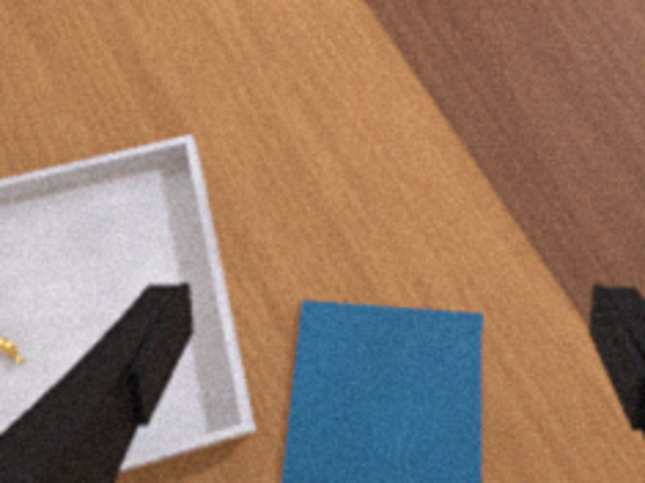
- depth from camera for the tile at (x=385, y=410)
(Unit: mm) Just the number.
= 357
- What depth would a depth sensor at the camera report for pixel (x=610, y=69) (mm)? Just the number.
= 411
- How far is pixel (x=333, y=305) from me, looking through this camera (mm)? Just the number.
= 372
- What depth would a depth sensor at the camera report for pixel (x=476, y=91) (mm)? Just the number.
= 410
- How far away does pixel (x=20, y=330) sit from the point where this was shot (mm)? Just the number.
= 375
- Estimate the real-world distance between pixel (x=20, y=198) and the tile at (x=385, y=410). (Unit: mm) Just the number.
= 213
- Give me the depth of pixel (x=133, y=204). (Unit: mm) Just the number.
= 391
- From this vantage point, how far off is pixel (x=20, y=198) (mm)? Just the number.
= 394
